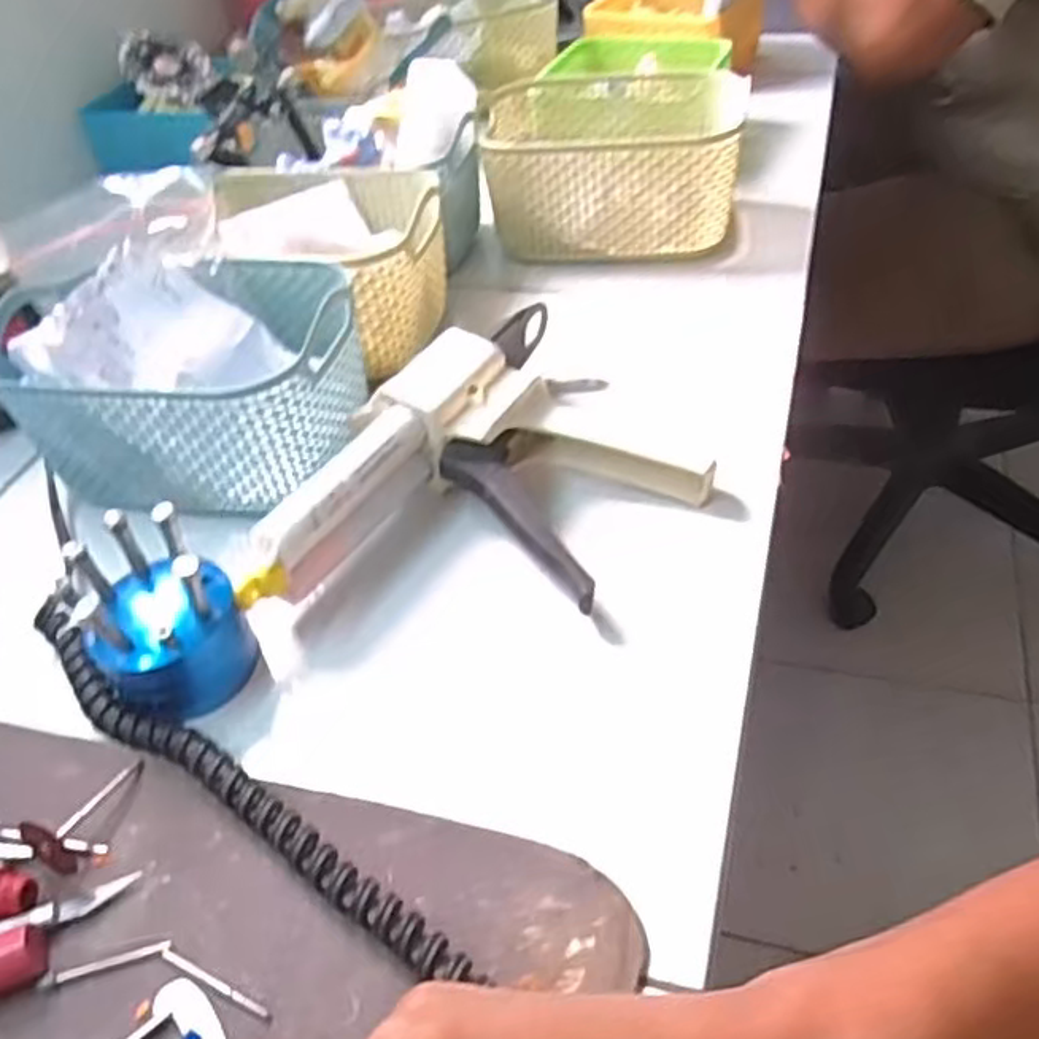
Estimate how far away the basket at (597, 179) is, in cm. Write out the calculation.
Endpoints: (480, 159), (739, 159)
Physical span ~ 17.5 cm
Span in the image = 739 - 480 = 259 px
Focal length ~ 930 px
Distance from the camera = focal length * physical span / span in the image = 930 * 17.5 / 259 = 62.8 cm
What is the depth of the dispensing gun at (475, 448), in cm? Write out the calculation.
Endpoints: (276, 505), (705, 505)
Physical span ~ 19.1 cm
Span in the image = 705 - 276 = 429 px
Distance from the camera = focal length * physical span / span in the image = 930 * 19.1 / 429 = 41.4 cm
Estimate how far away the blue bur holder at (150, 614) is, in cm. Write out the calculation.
Endpoints: (105, 514), (242, 689)
Physical span ~ 8.9 cm
Span in the image = sqrt((242 - 105)**2 + (689 - 514)**2) = 222 px
Distance from the camera = focal length * physical span / span in the image = 930 * 8.9 / 222 = 37.3 cm
